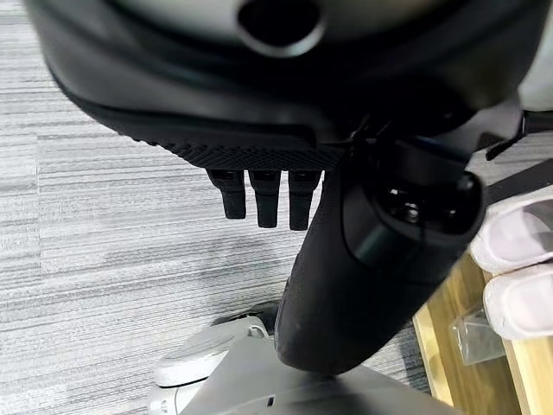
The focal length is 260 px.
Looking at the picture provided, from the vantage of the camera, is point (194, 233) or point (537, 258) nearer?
point (537, 258)

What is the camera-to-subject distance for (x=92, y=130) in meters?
0.510

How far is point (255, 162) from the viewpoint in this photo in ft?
0.277

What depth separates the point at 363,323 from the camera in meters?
0.066

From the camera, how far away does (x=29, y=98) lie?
494mm

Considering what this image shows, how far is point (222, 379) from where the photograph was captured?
0.155 meters

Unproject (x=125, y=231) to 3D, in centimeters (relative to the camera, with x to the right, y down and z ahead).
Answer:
(-31.1, 2.6, 50.1)

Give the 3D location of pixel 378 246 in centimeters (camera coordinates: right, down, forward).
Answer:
(1.7, 0.6, 5.1)

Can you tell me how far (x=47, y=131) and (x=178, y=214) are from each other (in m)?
0.286

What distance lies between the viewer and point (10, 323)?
0.441m

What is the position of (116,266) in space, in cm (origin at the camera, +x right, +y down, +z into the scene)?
(-32.2, 9.1, 48.9)

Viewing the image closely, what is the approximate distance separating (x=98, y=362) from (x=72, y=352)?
0.049 m

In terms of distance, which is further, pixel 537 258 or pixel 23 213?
pixel 23 213

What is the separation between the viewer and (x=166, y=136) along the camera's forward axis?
6.1 cm

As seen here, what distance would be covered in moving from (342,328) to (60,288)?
1.921 ft

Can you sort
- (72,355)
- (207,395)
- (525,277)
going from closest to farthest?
(207,395) → (525,277) → (72,355)

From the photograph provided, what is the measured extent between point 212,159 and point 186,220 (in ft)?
1.568

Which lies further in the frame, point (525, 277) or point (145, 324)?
point (145, 324)

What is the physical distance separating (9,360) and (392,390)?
644mm

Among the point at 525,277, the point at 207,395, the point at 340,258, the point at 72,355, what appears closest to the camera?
the point at 340,258

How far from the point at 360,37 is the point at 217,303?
1.744 ft

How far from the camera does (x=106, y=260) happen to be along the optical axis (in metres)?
0.487

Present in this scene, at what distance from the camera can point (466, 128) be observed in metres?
0.051
